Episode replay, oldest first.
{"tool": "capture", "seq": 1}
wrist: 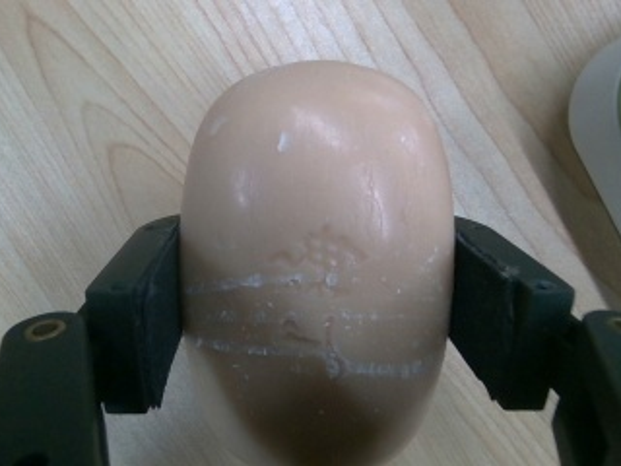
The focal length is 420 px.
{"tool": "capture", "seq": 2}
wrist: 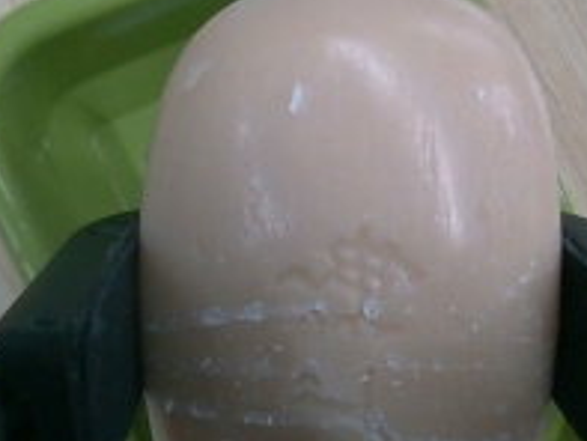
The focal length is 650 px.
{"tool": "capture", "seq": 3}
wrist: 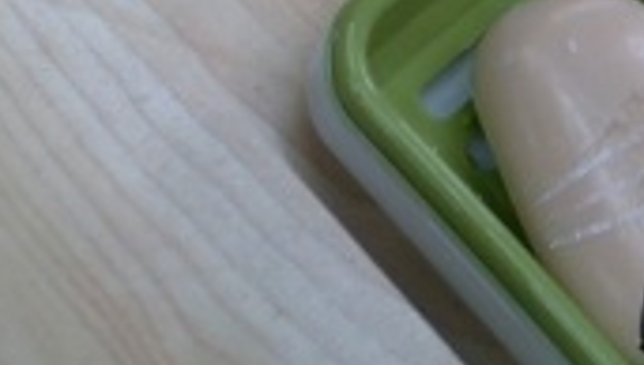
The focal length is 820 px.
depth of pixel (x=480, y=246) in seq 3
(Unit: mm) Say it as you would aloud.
One hundred eighty-one millimetres
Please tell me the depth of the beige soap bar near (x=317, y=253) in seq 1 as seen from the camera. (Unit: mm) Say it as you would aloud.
Seventy-six millimetres
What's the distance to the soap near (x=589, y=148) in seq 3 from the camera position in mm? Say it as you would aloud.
One hundred ninety millimetres
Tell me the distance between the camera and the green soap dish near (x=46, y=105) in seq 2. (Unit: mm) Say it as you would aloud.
One hundred eighteen millimetres
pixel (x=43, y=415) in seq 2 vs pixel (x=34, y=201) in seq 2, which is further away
Pixel (x=34, y=201) in seq 2
